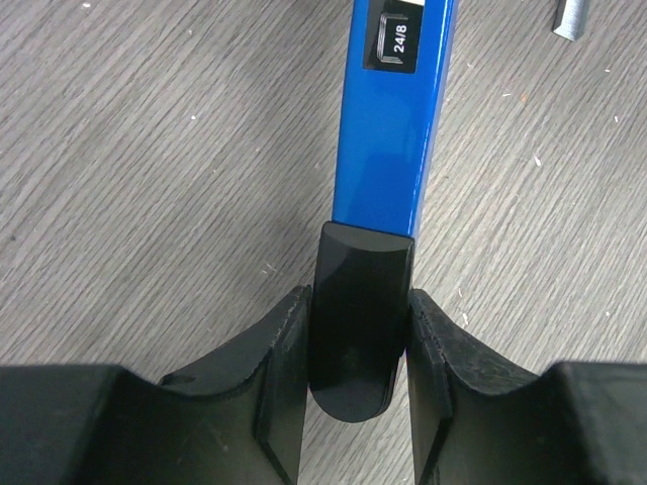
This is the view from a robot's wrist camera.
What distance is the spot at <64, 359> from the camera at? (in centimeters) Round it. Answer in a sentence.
The spot at <64, 359> appears at a camera distance of 16 centimeters.
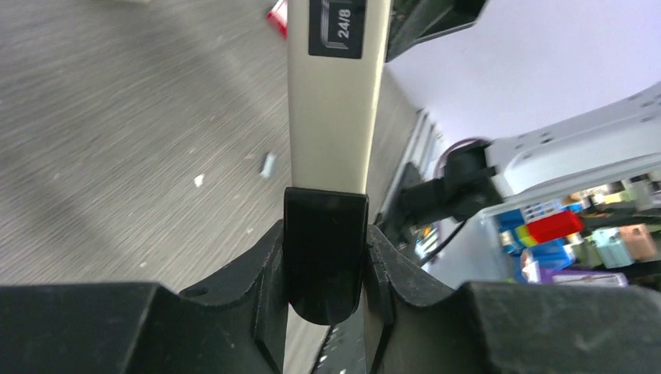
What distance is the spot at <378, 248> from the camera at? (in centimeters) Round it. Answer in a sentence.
The spot at <378, 248> appears at a camera distance of 11 centimeters.
